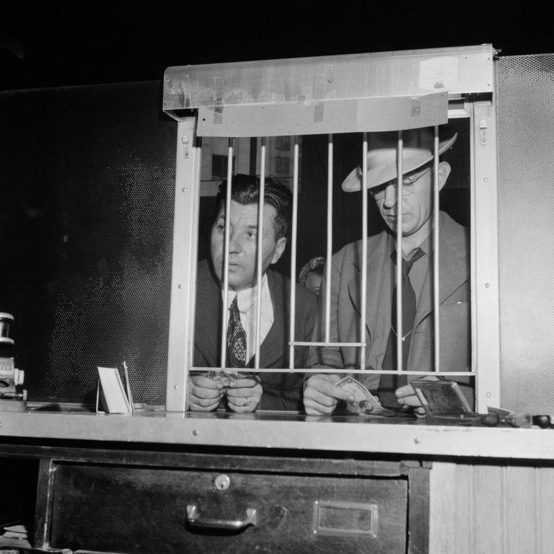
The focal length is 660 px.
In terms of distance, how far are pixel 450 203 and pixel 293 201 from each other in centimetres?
40

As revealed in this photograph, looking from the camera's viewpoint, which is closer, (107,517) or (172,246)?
(107,517)

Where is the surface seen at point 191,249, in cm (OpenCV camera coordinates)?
(-22, -7, 168)

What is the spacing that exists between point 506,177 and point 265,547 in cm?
98

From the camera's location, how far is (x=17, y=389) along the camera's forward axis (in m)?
1.71

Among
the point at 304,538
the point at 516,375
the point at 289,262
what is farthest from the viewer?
the point at 289,262

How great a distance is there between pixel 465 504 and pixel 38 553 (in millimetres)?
792

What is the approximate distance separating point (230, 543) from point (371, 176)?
3.18ft

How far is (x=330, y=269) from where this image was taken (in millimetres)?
1618

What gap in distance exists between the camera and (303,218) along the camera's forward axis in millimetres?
1736

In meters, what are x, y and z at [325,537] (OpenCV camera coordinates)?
(0.08, 0.45, 1.15)

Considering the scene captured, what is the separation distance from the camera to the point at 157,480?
125cm

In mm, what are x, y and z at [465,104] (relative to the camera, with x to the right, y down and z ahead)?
(455, -417, 1604)

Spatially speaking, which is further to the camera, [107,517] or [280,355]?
[280,355]

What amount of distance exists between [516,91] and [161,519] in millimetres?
1236

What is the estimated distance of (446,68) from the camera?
1550 millimetres

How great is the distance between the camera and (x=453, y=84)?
1543 millimetres

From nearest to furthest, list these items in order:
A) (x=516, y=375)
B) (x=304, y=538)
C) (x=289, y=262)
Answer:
(x=304, y=538)
(x=516, y=375)
(x=289, y=262)

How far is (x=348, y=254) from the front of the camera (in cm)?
172

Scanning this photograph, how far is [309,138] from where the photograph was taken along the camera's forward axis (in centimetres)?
177

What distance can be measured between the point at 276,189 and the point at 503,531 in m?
1.00

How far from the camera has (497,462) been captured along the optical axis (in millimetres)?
1191

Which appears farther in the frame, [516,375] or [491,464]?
[516,375]
